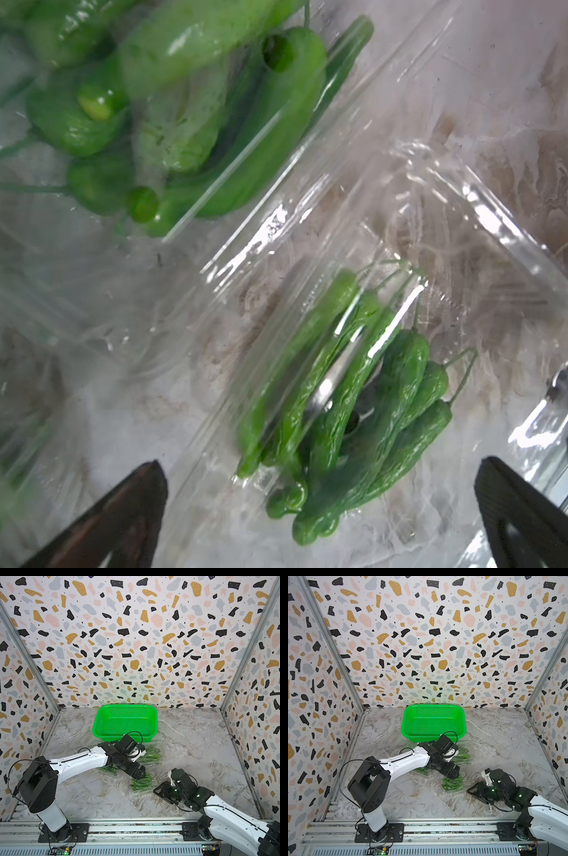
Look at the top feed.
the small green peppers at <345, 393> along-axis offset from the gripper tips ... 5.3 centimetres
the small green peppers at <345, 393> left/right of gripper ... right
